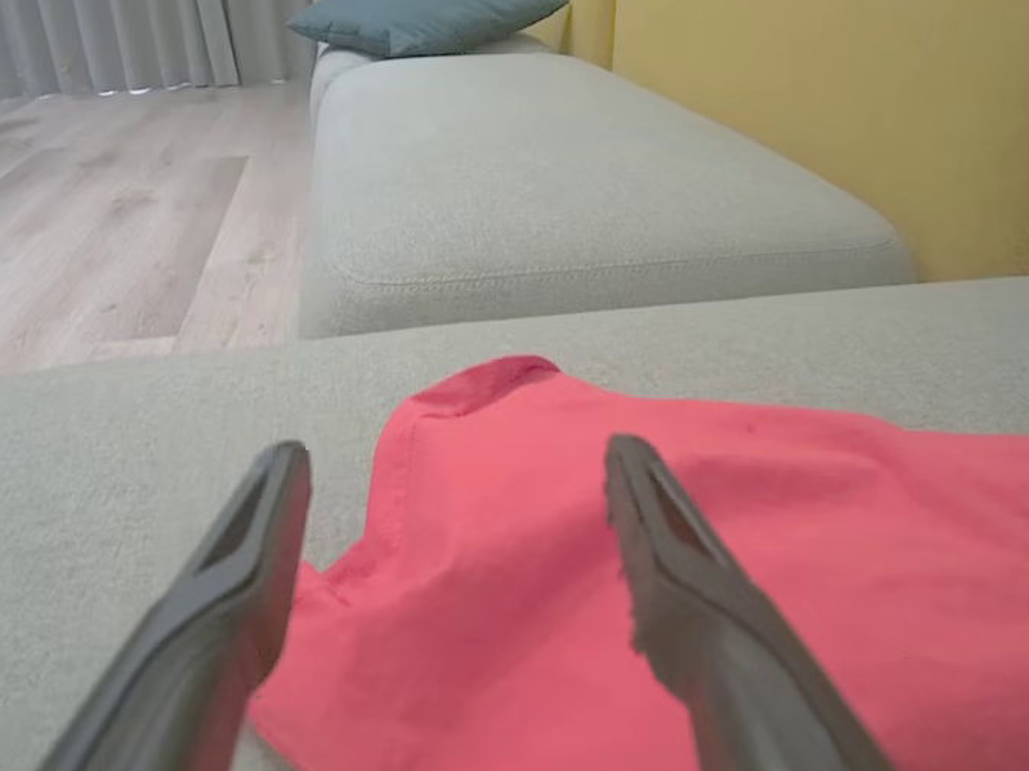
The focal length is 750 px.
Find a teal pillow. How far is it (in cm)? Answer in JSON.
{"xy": [435, 13], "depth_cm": 158.0}
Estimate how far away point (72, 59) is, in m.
3.377
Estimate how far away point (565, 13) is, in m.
1.764
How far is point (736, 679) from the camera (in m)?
0.067
